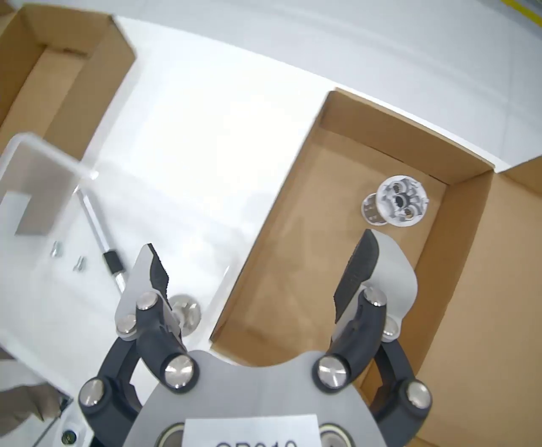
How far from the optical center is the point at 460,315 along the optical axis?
0.201 m

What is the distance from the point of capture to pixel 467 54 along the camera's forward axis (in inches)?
33.02

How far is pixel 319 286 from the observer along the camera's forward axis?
0.279 m

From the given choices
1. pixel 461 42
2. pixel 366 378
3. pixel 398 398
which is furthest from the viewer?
pixel 461 42

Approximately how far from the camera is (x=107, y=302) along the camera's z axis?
0.932 feet

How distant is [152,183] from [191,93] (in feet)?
0.513

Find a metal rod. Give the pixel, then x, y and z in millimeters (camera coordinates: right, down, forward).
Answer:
(99, 238), at (-231, 17, 284)

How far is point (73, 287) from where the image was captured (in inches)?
11.37

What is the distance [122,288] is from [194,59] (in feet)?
1.211

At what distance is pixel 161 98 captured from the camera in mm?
315

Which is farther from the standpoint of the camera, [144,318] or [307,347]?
[307,347]

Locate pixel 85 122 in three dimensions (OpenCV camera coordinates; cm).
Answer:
(-25.8, -15.0, 27.9)

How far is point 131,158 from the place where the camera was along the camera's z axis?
30.0cm

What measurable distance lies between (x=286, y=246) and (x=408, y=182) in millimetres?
170

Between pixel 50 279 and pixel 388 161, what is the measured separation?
1.719 feet

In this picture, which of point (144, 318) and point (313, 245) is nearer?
point (144, 318)

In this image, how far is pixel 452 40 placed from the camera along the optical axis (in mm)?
851

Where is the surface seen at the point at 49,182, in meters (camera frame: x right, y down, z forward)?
(-0.299, -0.061, 0.268)
